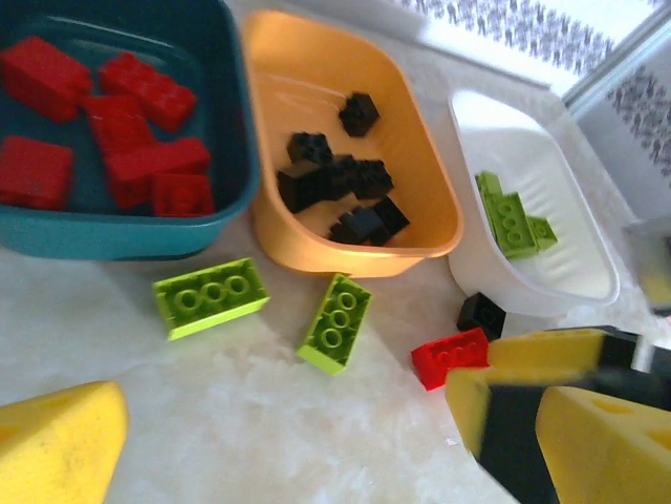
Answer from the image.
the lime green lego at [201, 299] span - 2.5 inches
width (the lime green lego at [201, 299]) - 1.4 inches
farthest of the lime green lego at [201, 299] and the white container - the white container
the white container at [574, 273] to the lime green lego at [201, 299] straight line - 14.5 inches
